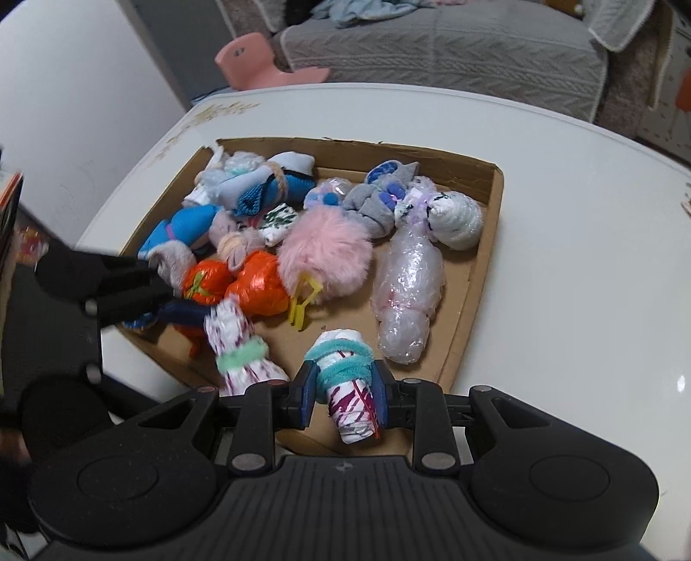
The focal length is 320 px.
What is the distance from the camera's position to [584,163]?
0.229 m

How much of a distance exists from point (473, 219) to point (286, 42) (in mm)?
1060

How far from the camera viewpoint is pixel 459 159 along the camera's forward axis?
20.6cm

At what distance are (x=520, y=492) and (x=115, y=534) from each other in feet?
0.232

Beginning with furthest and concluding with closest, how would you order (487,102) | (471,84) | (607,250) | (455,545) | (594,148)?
(471,84), (487,102), (594,148), (607,250), (455,545)

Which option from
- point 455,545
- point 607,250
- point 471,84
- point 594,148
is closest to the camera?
point 455,545

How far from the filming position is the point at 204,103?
48.9cm

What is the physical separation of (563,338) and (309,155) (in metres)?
0.251

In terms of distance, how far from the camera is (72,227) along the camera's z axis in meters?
0.861

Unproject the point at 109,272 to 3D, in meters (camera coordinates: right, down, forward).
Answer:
(-0.128, -0.016, 0.143)

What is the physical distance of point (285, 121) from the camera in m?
0.364

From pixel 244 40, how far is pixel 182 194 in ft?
2.821

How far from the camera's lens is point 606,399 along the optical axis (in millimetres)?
153

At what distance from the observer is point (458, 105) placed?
30.0cm

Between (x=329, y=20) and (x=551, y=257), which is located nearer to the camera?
(x=551, y=257)

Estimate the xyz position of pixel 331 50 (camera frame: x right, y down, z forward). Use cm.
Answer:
(-4.7, -78.5, 80.5)

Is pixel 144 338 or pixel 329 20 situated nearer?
pixel 144 338

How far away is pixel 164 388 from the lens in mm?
246

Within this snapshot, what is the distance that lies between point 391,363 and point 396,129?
0.243m

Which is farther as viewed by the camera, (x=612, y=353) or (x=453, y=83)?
(x=453, y=83)

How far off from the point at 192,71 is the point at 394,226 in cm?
184.7

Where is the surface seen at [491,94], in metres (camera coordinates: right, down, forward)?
(0.418, -0.595, 0.736)

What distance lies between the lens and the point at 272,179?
0.778ft
